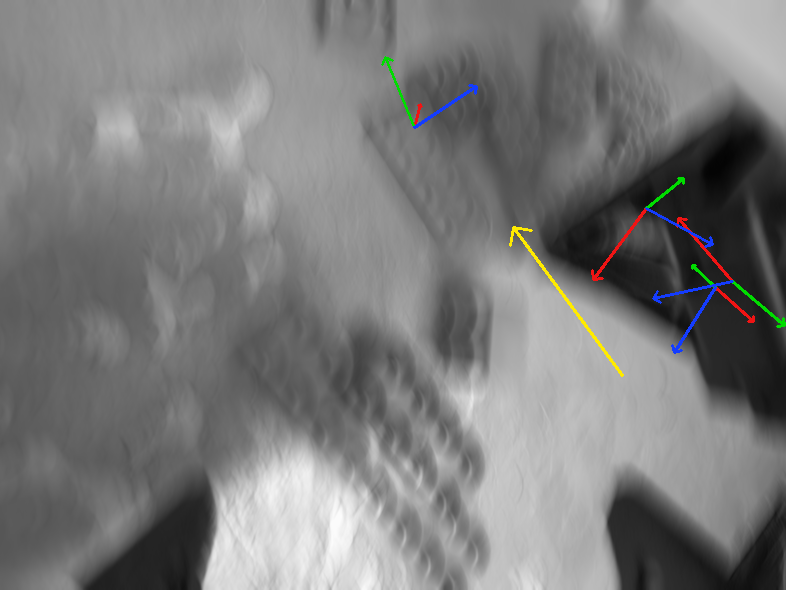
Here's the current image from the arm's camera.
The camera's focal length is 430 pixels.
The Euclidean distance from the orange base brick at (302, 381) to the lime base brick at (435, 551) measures 3 inches.
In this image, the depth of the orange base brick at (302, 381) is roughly 6 inches.
